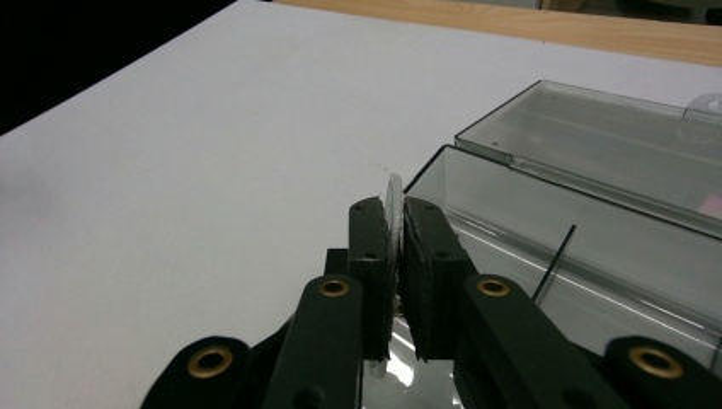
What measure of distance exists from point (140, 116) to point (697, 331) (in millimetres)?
410

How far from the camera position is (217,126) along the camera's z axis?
304 mm

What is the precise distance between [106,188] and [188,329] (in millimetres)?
161

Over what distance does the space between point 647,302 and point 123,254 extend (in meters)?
0.276

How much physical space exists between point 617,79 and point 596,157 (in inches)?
3.21

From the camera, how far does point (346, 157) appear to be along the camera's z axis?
24.7cm

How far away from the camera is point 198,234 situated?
0.227 meters

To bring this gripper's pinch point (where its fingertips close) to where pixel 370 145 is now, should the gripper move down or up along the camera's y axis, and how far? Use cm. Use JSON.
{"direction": "up", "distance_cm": 4.6}

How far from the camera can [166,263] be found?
0.713 ft

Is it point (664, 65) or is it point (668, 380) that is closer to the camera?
point (668, 380)

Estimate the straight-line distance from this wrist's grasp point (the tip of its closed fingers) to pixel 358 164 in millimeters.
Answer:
132

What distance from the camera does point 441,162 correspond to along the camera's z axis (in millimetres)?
169

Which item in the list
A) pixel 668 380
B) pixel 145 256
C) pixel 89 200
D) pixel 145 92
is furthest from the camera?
pixel 145 92

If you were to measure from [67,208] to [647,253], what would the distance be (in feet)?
1.161

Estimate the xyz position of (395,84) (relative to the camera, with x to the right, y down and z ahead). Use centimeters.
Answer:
(2.8, -9.5, 29.3)

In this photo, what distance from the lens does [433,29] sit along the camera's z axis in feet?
1.116

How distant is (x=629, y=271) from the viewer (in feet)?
0.497

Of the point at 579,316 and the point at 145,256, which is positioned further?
the point at 145,256

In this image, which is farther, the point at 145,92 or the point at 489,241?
the point at 145,92

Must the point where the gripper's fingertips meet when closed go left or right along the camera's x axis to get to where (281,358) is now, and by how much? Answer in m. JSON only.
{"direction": "left", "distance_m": 0.020}

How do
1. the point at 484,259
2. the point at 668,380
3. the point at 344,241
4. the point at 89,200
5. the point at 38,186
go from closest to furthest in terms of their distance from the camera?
the point at 668,380 < the point at 484,259 < the point at 344,241 < the point at 89,200 < the point at 38,186

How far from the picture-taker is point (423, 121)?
0.838 feet

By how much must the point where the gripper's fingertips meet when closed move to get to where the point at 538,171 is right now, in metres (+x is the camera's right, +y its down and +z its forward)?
(0.064, -0.020, 0.038)

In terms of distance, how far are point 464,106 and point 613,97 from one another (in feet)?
0.298

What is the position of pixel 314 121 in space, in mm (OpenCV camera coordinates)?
(-35, -62, 281)

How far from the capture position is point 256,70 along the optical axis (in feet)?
1.173

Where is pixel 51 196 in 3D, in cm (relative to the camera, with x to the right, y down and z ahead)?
(-24.1, -0.6, 28.7)
